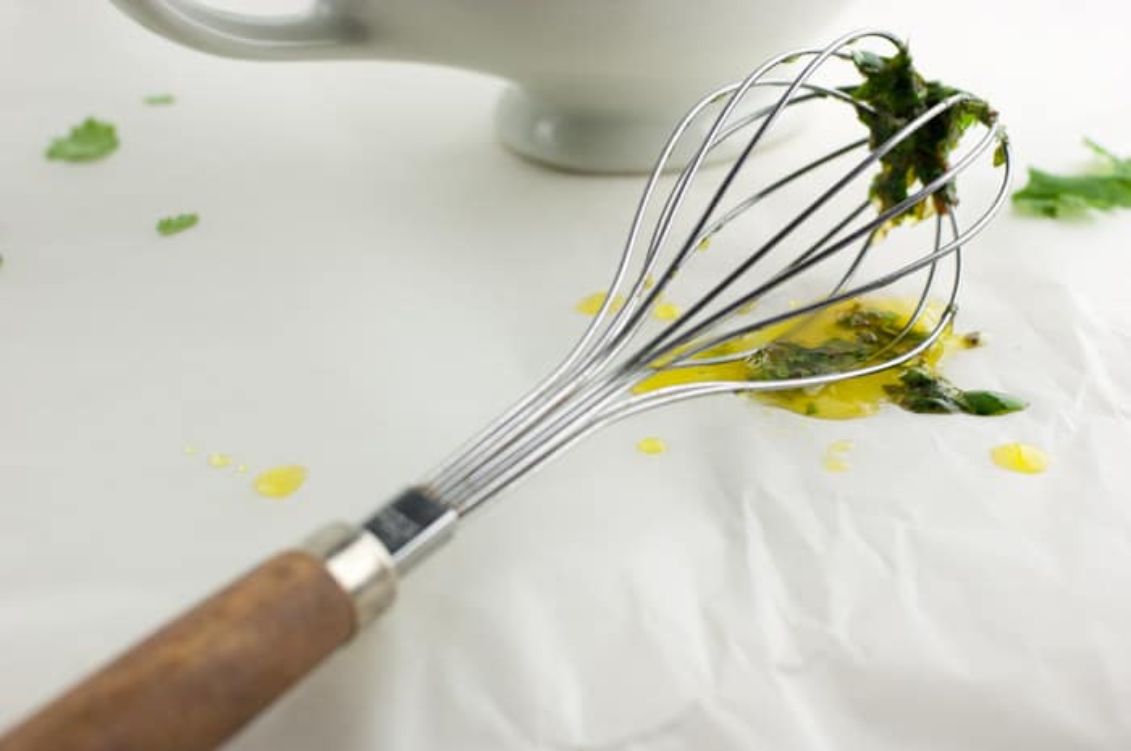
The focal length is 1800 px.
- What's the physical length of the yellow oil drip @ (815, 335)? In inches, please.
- About 2.6in, I think.
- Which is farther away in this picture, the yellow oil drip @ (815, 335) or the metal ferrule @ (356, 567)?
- The yellow oil drip, it's more distant.
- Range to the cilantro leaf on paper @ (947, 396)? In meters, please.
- I'd say 0.359m.
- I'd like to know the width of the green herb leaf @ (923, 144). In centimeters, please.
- It measures about 2.6cm.
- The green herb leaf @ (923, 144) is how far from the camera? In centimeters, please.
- Estimated at 37.2cm.
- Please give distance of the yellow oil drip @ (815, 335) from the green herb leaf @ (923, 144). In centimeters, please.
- Around 4.5cm.
